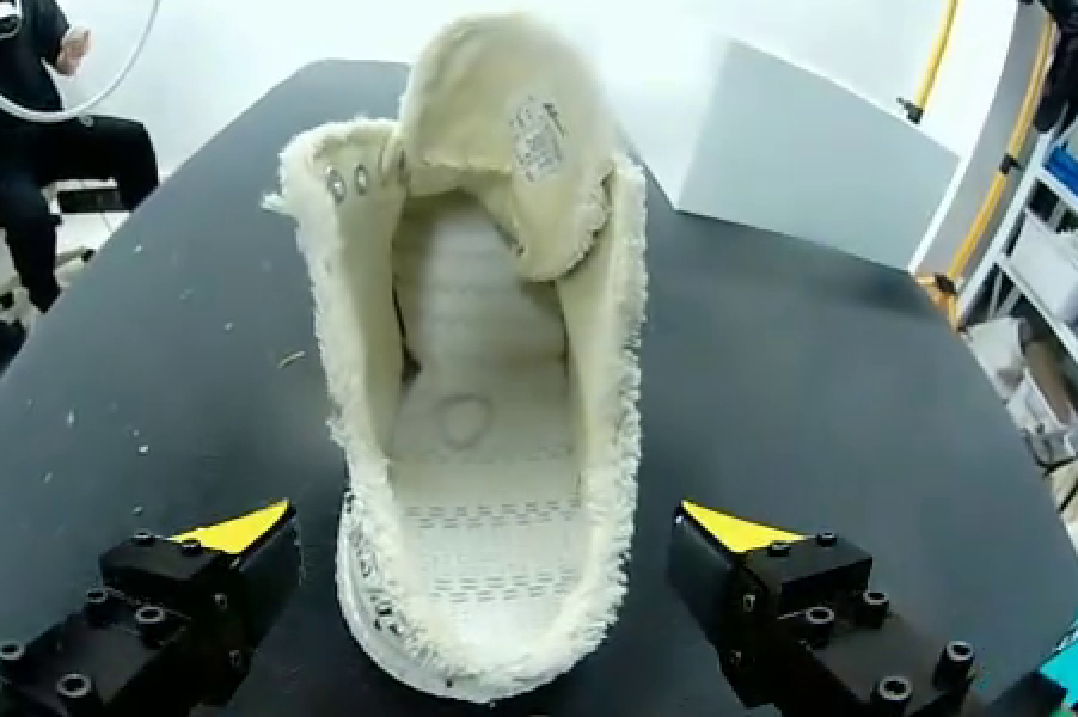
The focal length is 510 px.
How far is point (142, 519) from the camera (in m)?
0.132
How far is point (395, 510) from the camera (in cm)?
10.6
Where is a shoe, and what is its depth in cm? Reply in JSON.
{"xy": [486, 347], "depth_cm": 20.3}
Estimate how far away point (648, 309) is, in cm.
25.7
